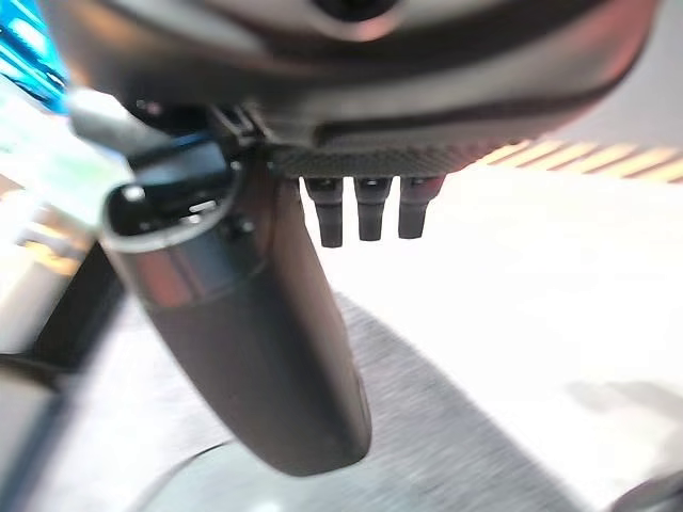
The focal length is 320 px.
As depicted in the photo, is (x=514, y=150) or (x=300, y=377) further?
(x=514, y=150)

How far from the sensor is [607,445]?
32.6 cm

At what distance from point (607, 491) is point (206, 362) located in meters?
0.44

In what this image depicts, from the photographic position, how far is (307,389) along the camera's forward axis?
0.09 meters

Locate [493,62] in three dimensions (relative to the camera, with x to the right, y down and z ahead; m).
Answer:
(0.022, -0.029, 0.045)

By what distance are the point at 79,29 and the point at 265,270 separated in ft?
0.14

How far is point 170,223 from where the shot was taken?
0.194 ft

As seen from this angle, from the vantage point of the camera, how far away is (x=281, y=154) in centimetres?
6.2

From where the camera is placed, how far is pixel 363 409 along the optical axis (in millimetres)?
112

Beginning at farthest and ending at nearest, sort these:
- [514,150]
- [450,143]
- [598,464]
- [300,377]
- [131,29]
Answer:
[514,150]
[598,464]
[300,377]
[450,143]
[131,29]

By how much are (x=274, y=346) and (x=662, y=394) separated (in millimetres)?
443

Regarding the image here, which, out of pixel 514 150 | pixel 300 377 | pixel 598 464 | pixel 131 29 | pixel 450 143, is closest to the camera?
pixel 131 29

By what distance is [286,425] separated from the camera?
0.09 metres

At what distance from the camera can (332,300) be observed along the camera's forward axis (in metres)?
0.10

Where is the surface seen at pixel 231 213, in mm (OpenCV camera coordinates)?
(-19, -9, 58)

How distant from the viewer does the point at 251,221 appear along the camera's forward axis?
61 mm

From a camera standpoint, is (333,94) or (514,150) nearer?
(333,94)

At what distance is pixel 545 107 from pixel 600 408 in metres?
0.42

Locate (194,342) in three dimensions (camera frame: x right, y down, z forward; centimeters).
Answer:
(-3.0, 1.6, 6.7)

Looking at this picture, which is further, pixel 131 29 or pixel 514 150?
pixel 514 150

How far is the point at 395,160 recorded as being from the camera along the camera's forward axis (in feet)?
0.22

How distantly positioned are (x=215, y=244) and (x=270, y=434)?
5.8 centimetres

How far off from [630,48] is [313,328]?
8.0 centimetres
